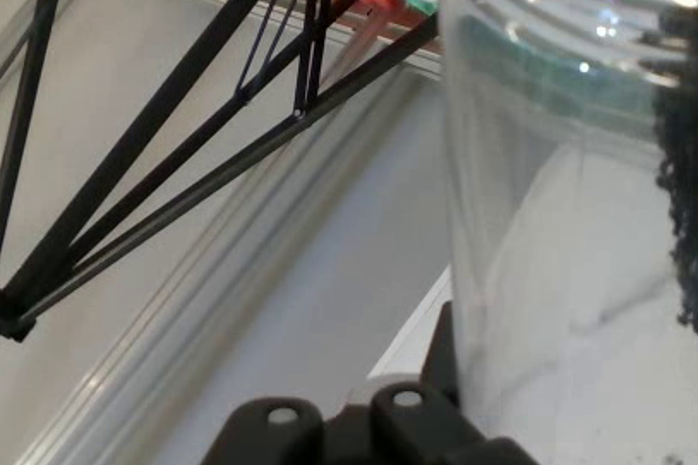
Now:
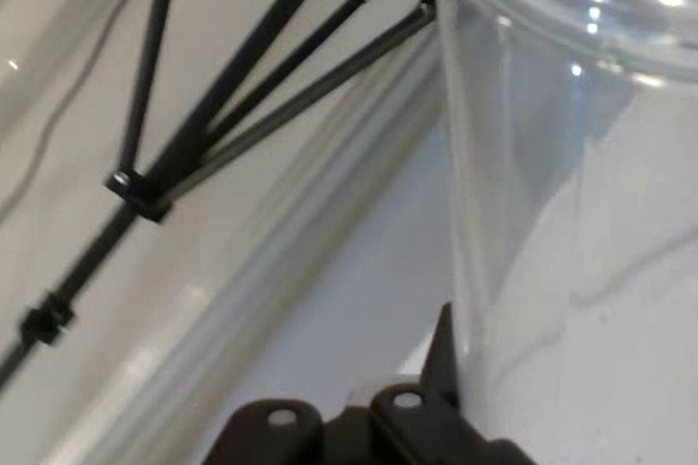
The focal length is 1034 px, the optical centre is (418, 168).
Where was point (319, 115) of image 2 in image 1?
[205, 216]
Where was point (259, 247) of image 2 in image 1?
[138, 358]
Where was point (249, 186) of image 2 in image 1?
[134, 288]
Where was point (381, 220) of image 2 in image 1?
[266, 326]
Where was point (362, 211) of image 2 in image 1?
[247, 317]
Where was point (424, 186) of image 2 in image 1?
[310, 289]
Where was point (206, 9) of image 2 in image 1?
[98, 102]
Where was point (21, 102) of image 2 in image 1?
out of view
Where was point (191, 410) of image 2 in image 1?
out of view
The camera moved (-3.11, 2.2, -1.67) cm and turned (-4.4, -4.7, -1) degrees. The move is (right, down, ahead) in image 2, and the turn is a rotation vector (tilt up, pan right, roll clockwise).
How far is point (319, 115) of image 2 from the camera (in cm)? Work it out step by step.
Match in image 1: (205, 216)
Lens distortion: small
Corrected for the turn = (205, 216) rotated by (4.4, 4.7, 1) degrees = (292, 133)
Parallax in x = 292 − 319 = -27 px
Pixels from centre = 292 − 418 = -126 px
Depth = (focal length × move right − pixels from centre × move ahead) ÷ parallax = (1034 × (-3.11) − (-126) × (-1.67)) ÷ (-27) = (-3215.74 − 210.42) ÷ (-27) = -3426.16 ÷ (-27) = 126.9 cm
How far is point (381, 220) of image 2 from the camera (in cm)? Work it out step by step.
Match in image 1: (266, 326)
Lens distortion: small
Corrected for the turn = (266, 326) rotated by (4.4, 4.7, 1) degrees = (351, 243)
Parallax in x = 351 − 381 = -30 px
Pixels from centre = 351 − 418 = -67 px
Depth = (focal length × move right − pixels from centre × move ahead) ÷ parallax = (1034 × (-3.11) − (-67) × (-1.67)) ÷ (-30) = (-3215.74 − 111.89) ÷ (-30) = -3327.63 ÷ (-30) = 110.9 cm
